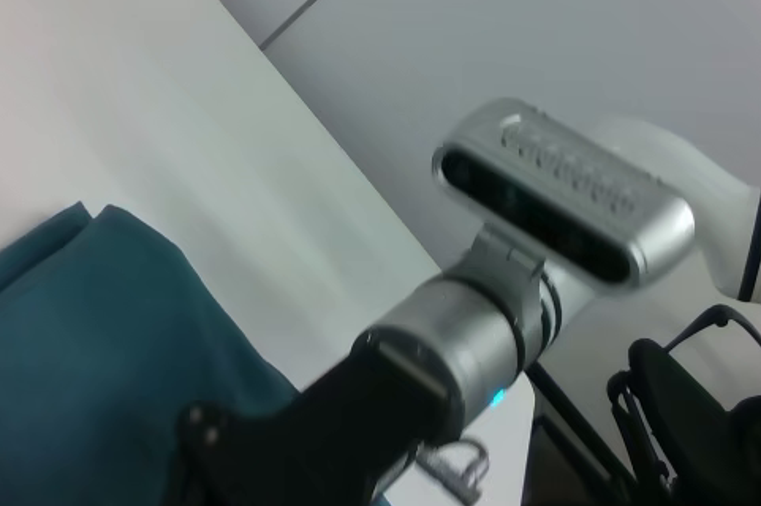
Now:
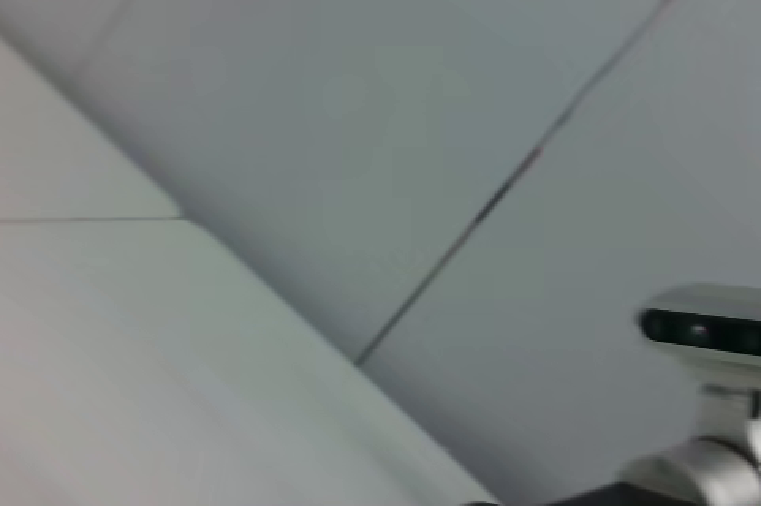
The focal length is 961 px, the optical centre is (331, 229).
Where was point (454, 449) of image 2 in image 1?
[346, 138]
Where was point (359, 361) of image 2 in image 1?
[266, 43]
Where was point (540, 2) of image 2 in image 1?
out of view
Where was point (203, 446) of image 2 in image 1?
[104, 109]
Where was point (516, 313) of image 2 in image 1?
[424, 16]
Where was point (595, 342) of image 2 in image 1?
[493, 53]
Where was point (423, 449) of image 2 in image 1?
[316, 135]
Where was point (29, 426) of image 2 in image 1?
out of view
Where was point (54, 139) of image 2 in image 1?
out of view
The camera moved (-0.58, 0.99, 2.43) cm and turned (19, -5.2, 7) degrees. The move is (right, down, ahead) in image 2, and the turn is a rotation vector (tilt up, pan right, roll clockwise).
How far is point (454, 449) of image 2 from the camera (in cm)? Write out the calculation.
In image 1: (346, 138)
Lens distortion: small
Without the rotation = (346, 138) rotated by (-19, 5.2, -7) degrees = (444, 454)
Disparity in x = 444 - 454 = -10 px
Pixels from centre = 444 - 331 = 113 px
Depth = (focal length · move right - pixels from centre · move ahead) / disparity = (961 · (-0.58) - 113 · 2.43) / (-10) = (-557.38 - 274.59) / (-10) = -831.97 / (-10) = 83.2 cm
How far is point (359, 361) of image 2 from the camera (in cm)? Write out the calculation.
In image 1: (266, 43)
Lens distortion: small
Without the rotation = (266, 43) rotated by (-19, 5.2, -7) degrees = (352, 368)
Disparity in x = 352 - 359 = -7 px, too small to triangulate
Estimated depth ≈ 85.4 cm
